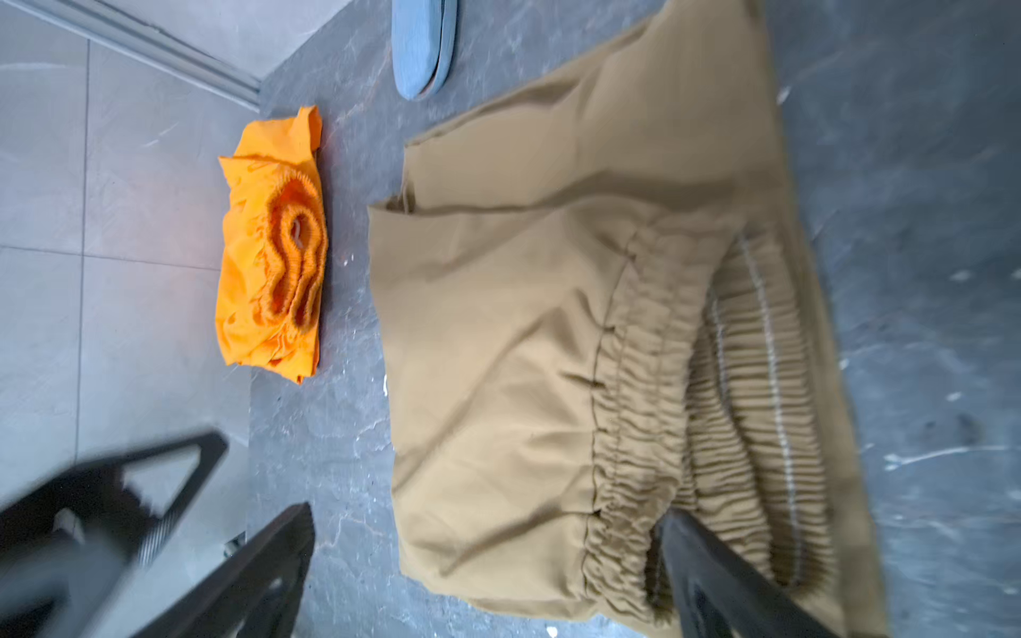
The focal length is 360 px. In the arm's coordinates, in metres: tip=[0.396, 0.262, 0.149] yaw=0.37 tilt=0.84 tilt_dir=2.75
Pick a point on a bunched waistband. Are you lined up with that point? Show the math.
Bunched waistband: at (624, 387)
Spot straight below the gripper: (614, 441)
Error right in the image ≈ 0.009 m
Error up in the image ≈ 0.026 m
Image right, in the arm's axes = (cos(yaw), sin(yaw)) = (cos(0.37), sin(0.37)) = (0.932, 0.362)
Image up, in the arm's axes = (-sin(yaw), cos(yaw)) = (-0.362, 0.932)
Move = error right × image right + error up × image up = 0.009 × (0.932, 0.362) + 0.026 × (-0.362, 0.932) = (-0.001, 0.027) m
Goal = tip + move = (0.396, 0.262) + (-0.001, 0.027) = (0.395, 0.289) m
Length of the move = √((-0.001)² + 0.027²) = 0.027 m
Lined up (within 0.02 m)? 0.027 ≥ 0.02, so no
